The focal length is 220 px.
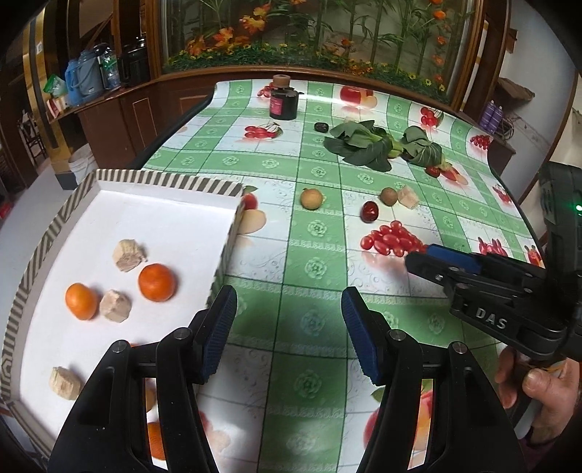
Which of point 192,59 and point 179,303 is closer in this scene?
point 179,303

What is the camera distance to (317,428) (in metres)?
0.12

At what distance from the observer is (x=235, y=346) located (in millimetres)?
156

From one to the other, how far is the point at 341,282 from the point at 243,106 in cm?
45.6

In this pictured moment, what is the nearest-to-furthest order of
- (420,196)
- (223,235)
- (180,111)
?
(223,235)
(420,196)
(180,111)

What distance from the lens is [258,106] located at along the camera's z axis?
1.481 feet

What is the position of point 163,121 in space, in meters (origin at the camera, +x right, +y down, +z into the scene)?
(-0.778, -0.726, 1.108)

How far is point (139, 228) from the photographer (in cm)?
20.7

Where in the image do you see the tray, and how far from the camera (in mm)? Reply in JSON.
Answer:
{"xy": [167, 180], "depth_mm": 217}

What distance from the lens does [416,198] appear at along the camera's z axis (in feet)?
0.86

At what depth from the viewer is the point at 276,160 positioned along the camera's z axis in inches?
12.16

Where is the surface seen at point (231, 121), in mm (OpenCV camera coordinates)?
(-112, -230, 393)

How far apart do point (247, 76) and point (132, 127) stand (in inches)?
29.55

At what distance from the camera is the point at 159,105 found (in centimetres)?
101.4

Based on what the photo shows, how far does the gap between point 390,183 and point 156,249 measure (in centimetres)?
31.4

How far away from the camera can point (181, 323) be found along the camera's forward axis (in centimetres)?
15.9

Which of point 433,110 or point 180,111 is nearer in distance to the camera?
point 433,110

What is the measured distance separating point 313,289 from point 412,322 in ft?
0.33
